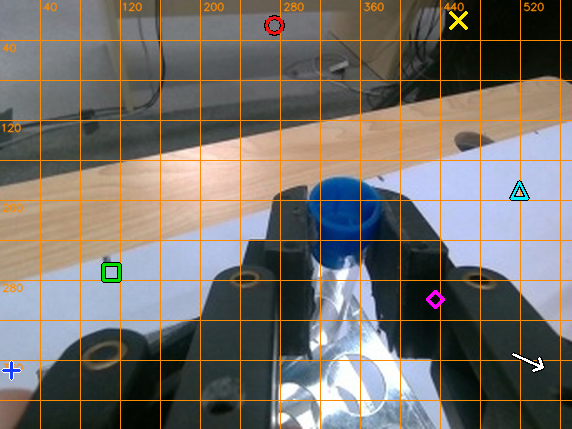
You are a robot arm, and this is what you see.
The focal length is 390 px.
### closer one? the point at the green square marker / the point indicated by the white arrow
the point indicated by the white arrow

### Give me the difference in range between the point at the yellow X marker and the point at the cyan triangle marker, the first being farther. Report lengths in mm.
approximately 924 mm

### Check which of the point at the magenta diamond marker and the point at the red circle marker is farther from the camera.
the point at the red circle marker

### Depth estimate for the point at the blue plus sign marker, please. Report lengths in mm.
approximately 181 mm

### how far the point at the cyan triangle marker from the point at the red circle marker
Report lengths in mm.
approximately 2090 mm

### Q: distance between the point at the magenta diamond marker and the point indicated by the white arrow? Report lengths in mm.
approximately 27 mm

